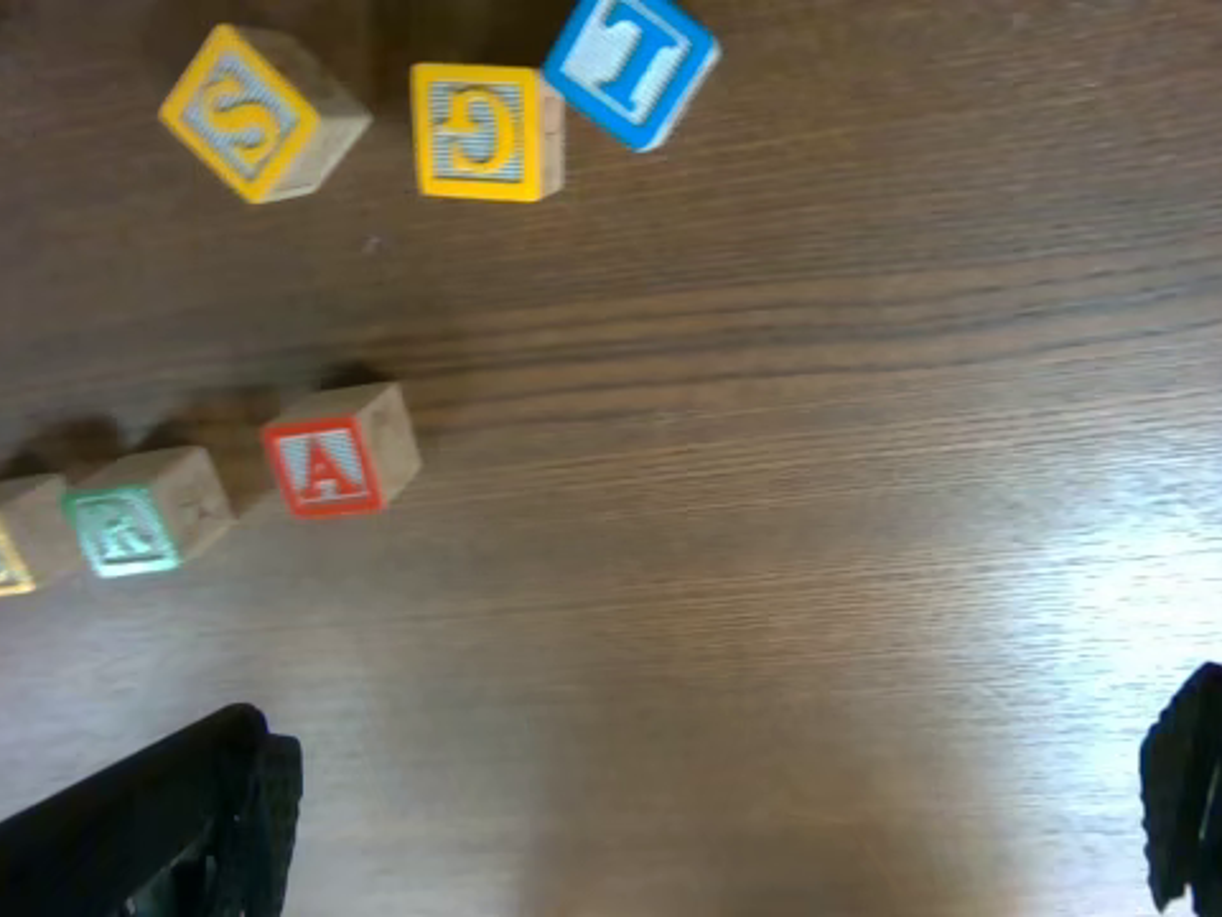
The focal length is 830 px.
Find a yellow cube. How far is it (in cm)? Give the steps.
Pixel: (487, 105)
Edges: (488, 67), (488, 199)
Apparent size = 199 − 67 = 132 px
True size ≈ 3.0 cm
Depth = focal length × true size ÷ apparent size = 830 × 3.0 ÷ 132 = 18.9 cm
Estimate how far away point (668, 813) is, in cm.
32.3
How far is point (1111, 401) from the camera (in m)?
0.24
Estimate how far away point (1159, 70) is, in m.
0.21
